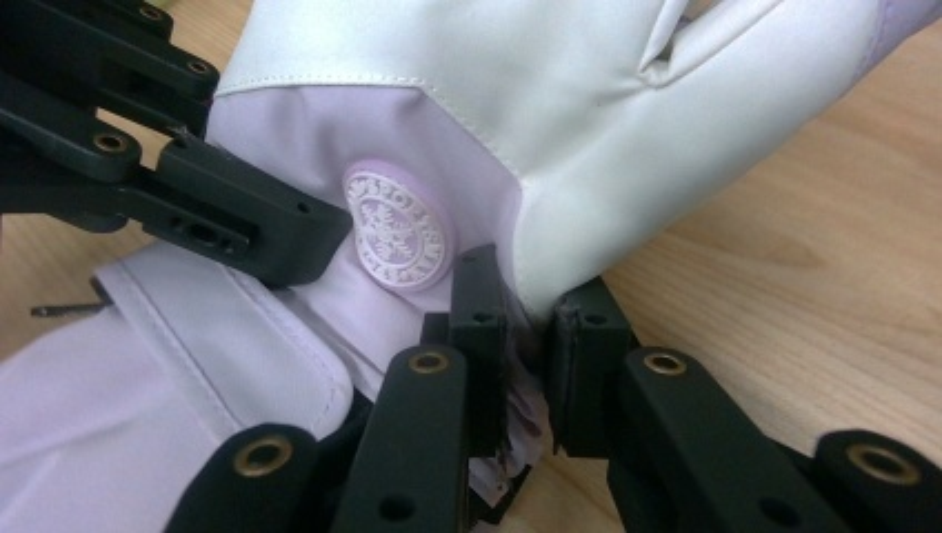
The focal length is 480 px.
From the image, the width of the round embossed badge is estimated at 1.9 cm.
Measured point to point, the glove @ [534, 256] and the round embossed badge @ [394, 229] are 2.7 cm apart.
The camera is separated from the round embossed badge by 9.3 cm.
